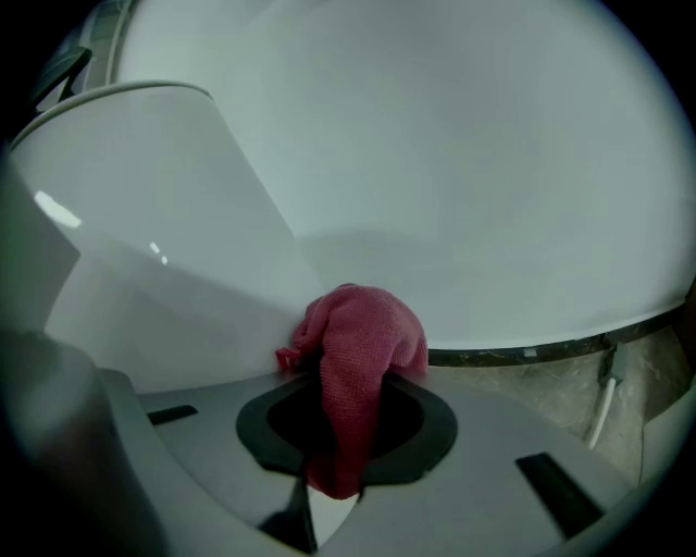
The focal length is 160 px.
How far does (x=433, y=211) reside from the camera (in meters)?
0.187

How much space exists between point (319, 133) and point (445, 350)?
47.8 centimetres

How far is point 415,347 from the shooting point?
0.332 feet

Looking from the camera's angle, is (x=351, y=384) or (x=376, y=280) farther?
(x=376, y=280)

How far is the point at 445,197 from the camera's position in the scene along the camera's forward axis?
0.171 m

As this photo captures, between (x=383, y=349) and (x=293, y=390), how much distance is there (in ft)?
0.155

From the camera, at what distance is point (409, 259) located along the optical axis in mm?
242

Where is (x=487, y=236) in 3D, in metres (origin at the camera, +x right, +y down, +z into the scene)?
(0.178, -0.056, 0.174)

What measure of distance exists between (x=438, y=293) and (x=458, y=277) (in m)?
0.043

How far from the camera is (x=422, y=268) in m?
0.241

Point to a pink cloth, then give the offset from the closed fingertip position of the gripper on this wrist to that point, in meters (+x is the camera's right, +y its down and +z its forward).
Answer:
(359, 342), offset (0.011, -0.022, -0.027)

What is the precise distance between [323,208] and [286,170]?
0.297 feet

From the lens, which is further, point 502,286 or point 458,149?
point 502,286

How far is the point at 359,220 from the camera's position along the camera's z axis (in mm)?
235

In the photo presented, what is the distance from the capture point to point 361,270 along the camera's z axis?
291mm

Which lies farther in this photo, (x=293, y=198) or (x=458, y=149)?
(x=293, y=198)

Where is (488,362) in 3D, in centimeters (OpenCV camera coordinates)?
(32.8, 19.8, 29.6)

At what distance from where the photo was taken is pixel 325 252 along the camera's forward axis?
0.299m
